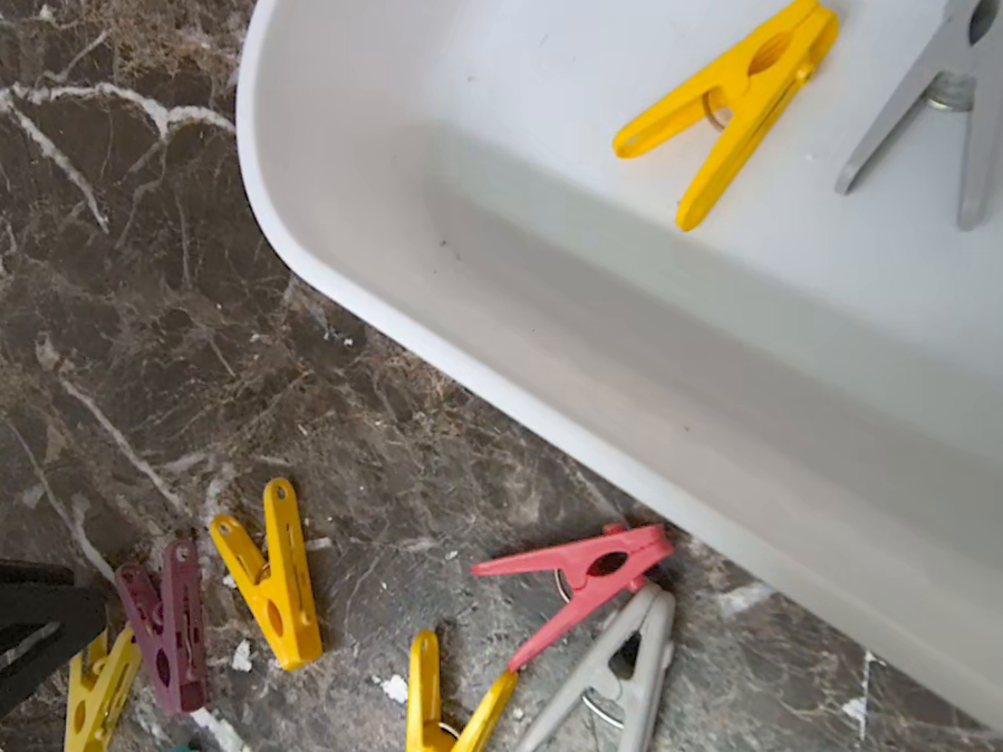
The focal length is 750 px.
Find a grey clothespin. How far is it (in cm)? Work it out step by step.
Pixel: (623, 697)
Edges: (556, 694), (654, 720)
Size in pixels = √((654 − 556)² + (720 − 694)²) = 101 px
Real size ≈ 2.5 cm
Distance from the camera = focal length × real size ÷ size in pixels = 750 × 2.5 ÷ 101 = 18.6 cm
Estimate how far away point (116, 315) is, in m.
0.29
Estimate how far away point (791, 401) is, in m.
0.19
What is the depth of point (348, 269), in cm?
17.5
